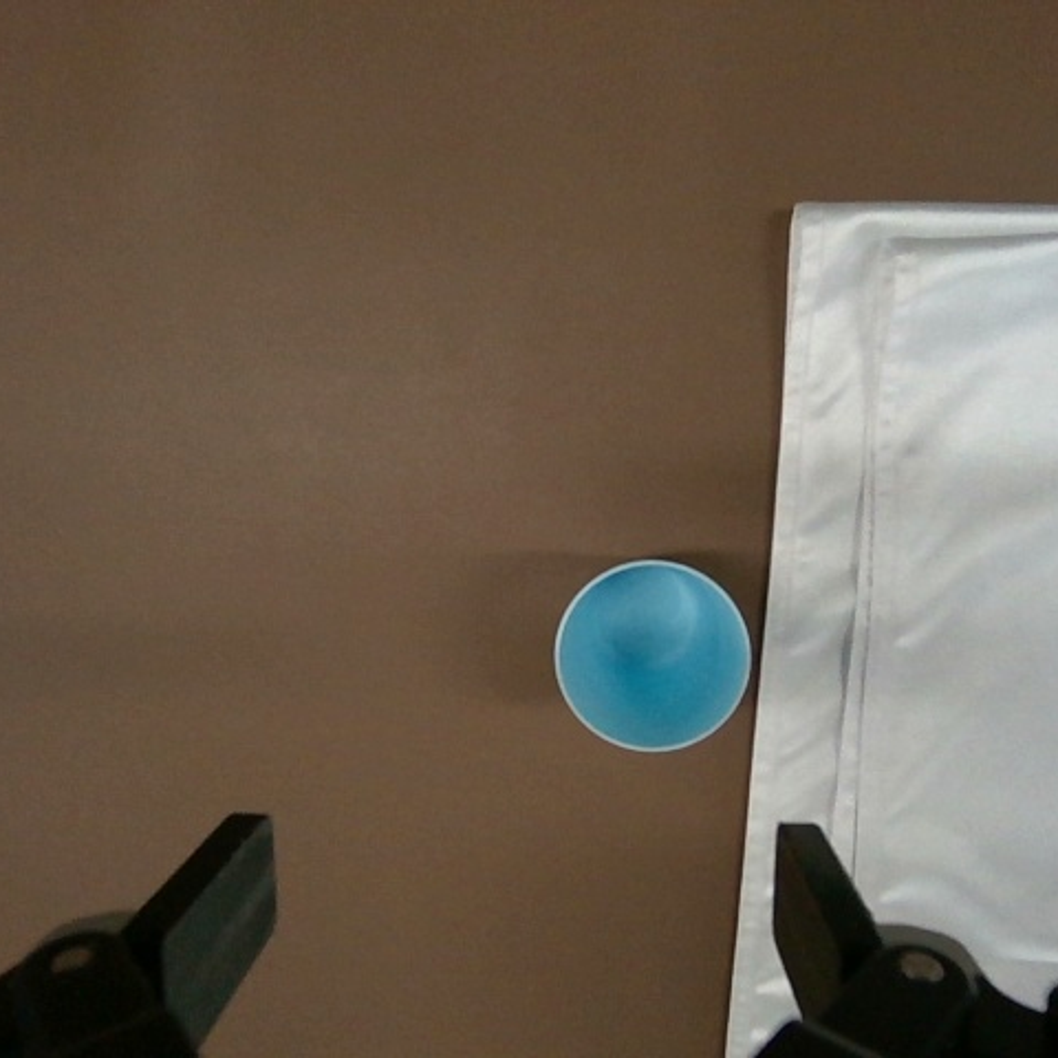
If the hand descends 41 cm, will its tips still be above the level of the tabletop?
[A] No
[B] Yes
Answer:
[A] No
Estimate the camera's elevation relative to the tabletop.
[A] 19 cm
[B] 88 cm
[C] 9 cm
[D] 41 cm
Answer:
[D] 41 cm
